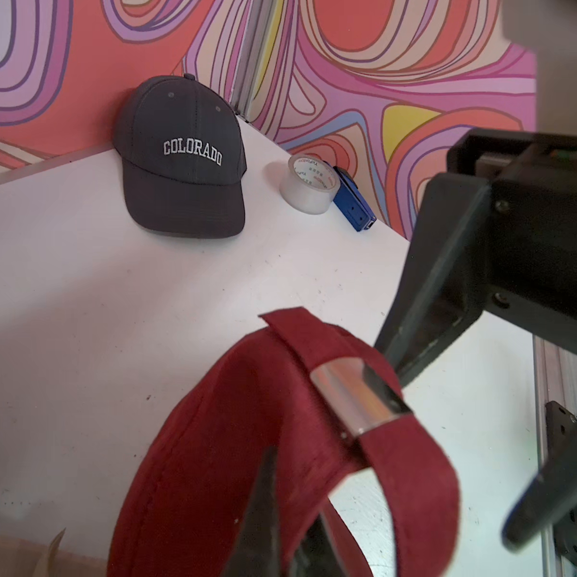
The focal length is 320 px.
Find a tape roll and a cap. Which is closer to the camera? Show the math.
Tape roll: at (310, 195), depth ≈ 53.3 cm
Cap: at (179, 147), depth ≈ 42.3 cm
Depths: 42.3 < 53.3
Closer: cap
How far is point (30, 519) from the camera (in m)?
0.222
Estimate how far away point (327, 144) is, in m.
0.686
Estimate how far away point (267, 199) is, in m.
0.538
